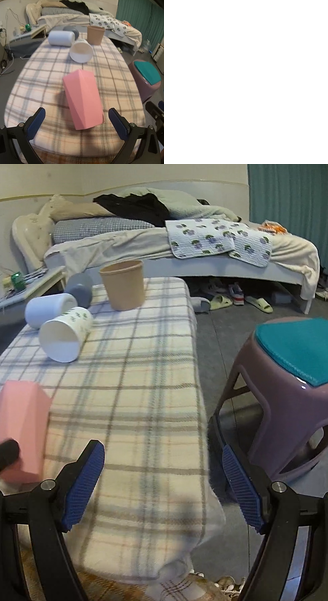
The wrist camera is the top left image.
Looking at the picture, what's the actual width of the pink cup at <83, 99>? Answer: around 5.6 cm
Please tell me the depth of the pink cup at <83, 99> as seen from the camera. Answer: around 11.8 cm
